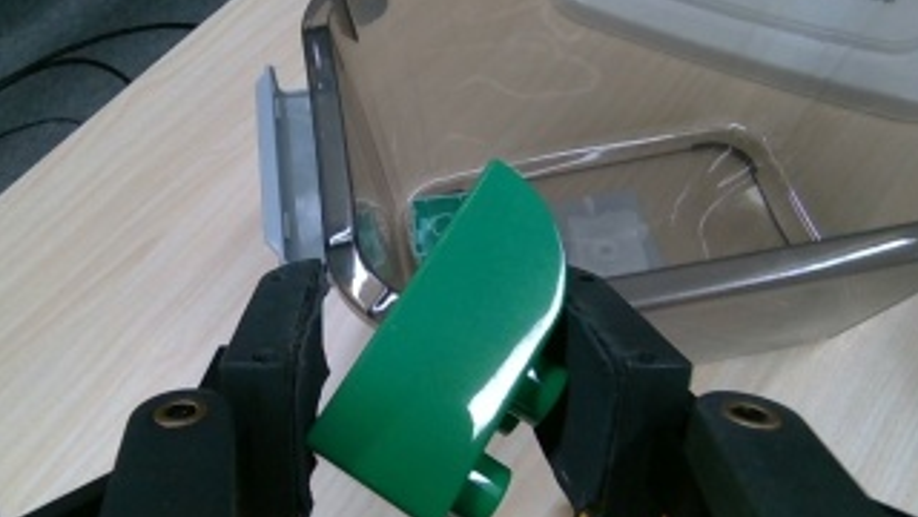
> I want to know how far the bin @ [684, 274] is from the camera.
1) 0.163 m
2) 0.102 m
1) 0.163 m
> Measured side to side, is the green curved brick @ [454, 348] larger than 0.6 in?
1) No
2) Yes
2) Yes
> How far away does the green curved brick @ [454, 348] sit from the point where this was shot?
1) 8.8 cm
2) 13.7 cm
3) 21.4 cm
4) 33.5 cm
1) 8.8 cm
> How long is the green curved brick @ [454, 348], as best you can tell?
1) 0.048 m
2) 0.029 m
1) 0.048 m
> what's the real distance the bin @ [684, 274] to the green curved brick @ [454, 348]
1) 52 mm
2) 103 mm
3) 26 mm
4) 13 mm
2) 103 mm
